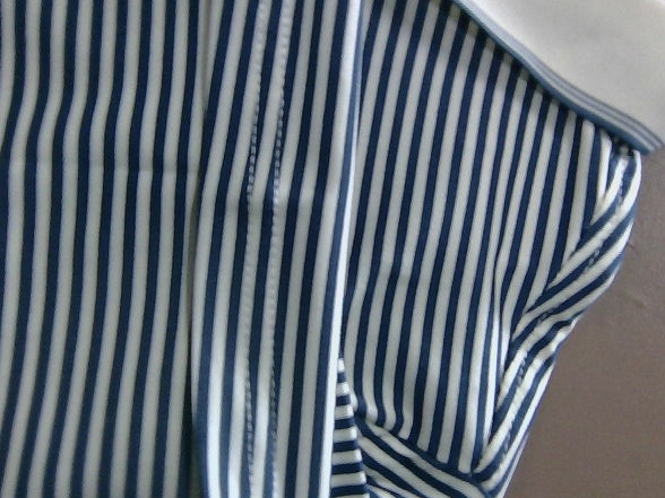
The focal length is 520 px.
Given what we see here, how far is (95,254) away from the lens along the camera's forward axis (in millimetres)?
135

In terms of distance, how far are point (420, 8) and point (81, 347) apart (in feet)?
0.43

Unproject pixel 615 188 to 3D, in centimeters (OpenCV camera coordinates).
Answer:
(8.3, -1.8, 15.3)

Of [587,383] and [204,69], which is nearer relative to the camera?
[204,69]

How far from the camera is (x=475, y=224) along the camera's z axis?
0.493 feet

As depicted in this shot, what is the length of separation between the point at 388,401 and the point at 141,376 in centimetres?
6.8

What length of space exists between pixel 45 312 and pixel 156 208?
0.127ft

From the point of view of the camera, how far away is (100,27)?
133mm

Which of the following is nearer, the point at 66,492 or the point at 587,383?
the point at 66,492

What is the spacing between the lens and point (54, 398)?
13.4 centimetres

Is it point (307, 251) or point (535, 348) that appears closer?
point (307, 251)

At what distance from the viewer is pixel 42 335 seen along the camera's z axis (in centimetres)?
13.4

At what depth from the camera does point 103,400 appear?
0.14 metres

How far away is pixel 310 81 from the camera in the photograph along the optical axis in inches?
5.38

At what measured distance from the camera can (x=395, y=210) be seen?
14.9 cm

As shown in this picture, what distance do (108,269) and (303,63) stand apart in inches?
2.91

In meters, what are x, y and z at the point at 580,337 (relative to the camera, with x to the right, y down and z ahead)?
(0.076, 0.027, 0.162)

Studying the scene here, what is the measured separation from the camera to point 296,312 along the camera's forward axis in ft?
0.45

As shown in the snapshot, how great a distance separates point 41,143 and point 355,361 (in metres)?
0.10

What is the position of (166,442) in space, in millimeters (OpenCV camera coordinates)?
(-44, 51, 137)

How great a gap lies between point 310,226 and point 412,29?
2.50 inches
